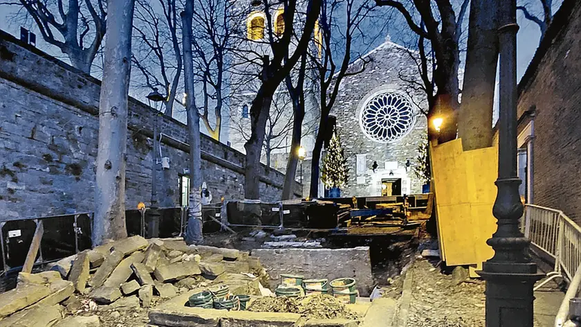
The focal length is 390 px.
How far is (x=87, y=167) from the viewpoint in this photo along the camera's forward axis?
10.3 metres

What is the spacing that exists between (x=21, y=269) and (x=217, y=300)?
3.88 meters

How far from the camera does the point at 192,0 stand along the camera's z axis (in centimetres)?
1120

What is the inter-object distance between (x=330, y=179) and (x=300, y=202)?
16.3m

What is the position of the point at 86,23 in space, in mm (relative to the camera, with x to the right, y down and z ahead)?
(-9350, -6376, 18047)

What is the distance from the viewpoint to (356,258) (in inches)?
329

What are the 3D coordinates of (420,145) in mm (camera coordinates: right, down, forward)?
(10302, -1394, 31172)

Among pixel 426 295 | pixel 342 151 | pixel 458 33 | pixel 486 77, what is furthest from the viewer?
pixel 342 151

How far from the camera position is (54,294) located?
505cm

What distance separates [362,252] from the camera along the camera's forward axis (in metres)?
8.38

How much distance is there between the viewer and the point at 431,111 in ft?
46.5

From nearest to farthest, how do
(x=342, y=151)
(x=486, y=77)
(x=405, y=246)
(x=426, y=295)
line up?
(x=426, y=295) → (x=486, y=77) → (x=405, y=246) → (x=342, y=151)

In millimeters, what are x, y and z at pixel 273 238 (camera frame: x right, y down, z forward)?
(-506, 2240, 11773)

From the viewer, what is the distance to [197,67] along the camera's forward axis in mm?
21125

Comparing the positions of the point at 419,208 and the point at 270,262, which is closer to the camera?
the point at 270,262

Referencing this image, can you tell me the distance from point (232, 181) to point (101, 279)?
14.9 metres

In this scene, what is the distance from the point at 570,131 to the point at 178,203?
492 inches

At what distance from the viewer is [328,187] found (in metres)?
29.8

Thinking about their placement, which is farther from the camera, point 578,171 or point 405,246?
point 405,246

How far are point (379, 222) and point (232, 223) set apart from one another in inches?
244

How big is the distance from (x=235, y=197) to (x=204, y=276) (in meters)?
14.4

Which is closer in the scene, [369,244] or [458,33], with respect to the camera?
[369,244]

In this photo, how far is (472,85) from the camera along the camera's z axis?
5863 mm
